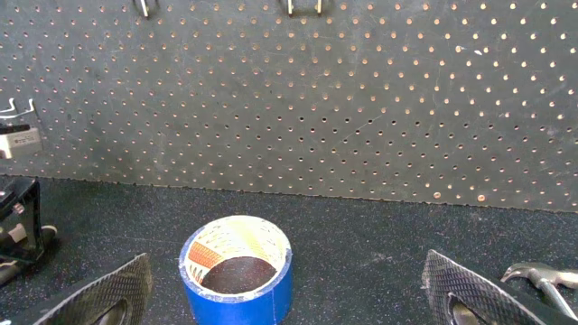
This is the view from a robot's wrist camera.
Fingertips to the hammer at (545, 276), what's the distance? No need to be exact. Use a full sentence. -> Right now, the hammer at (545, 276) is 0.28m from the gripper tips.
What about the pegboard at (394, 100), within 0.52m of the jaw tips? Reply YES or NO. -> YES.
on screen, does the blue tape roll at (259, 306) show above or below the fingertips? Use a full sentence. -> The blue tape roll at (259, 306) appears below the fingertips in the photo.
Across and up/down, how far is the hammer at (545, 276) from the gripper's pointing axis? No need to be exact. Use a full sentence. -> To center the hammer at (545, 276) on the tool axis, the gripper moves 0.22m right and 0.13m down.
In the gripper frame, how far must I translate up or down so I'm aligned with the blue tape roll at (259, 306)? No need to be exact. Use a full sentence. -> For the arm to point straight at the blue tape roll at (259, 306), its up/down shift in the gripper's own frame is 0.12m down.
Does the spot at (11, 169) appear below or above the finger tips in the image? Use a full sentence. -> The spot at (11, 169) appears above the finger tips in the image.
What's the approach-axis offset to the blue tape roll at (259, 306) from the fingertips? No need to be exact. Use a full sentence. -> In the gripper's forward direction, the gap from the tips to the blue tape roll at (259, 306) measures 0.07m.
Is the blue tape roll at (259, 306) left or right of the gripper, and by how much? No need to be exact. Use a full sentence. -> The left/right gap between the gripper fingers and the blue tape roll at (259, 306) measures 0.02m left.
